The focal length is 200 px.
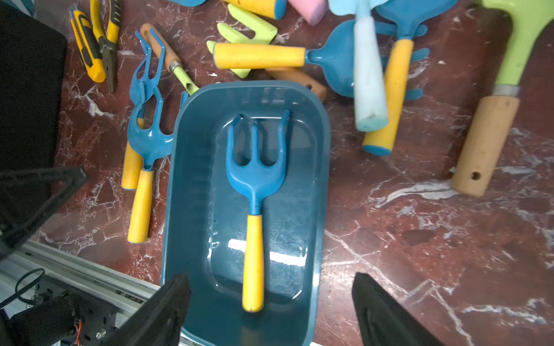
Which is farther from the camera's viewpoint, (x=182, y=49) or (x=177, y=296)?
(x=182, y=49)

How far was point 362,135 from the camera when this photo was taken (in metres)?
0.227

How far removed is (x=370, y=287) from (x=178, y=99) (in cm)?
32.1

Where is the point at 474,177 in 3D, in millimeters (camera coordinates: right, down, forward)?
(173, 3, 185)

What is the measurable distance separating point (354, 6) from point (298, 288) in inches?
11.41

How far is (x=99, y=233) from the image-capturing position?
340 millimetres

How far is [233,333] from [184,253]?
0.321 ft

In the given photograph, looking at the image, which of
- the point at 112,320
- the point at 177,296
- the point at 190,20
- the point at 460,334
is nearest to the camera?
the point at 177,296

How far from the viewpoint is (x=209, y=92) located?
8.12 inches

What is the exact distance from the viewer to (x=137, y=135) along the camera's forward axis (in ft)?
0.924

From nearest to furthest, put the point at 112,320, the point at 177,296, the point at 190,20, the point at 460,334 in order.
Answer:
1. the point at 177,296
2. the point at 460,334
3. the point at 190,20
4. the point at 112,320

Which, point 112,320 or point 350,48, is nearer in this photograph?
point 350,48

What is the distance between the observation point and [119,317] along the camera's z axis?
1.054 ft

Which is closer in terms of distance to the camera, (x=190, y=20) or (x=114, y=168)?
(x=190, y=20)

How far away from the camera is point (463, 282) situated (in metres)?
0.201

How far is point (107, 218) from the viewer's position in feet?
1.099

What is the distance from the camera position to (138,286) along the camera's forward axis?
319 millimetres

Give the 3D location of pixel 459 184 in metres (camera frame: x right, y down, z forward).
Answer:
(0.163, 0.009, 0.189)

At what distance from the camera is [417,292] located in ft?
0.694

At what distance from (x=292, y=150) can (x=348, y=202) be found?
0.275 ft

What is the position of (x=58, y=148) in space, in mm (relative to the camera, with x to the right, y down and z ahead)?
(-426, -45, 374)

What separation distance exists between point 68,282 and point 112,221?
153mm

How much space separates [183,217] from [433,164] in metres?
0.275
